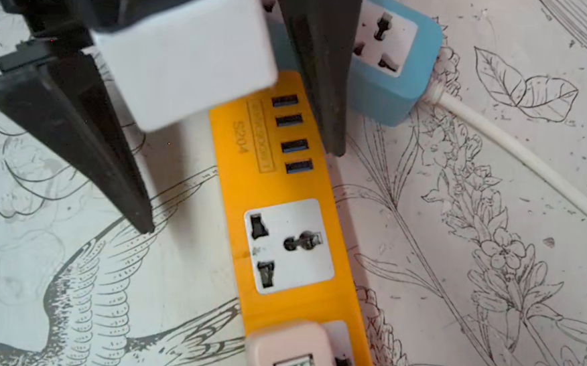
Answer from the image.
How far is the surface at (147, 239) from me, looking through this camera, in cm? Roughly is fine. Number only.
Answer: 22
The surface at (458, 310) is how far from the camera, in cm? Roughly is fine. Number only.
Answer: 23
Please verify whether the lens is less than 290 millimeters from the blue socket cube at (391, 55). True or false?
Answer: True.
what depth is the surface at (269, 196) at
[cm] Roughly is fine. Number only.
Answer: 20
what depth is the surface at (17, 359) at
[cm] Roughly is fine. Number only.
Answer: 20
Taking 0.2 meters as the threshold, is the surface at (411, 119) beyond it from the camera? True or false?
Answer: True.
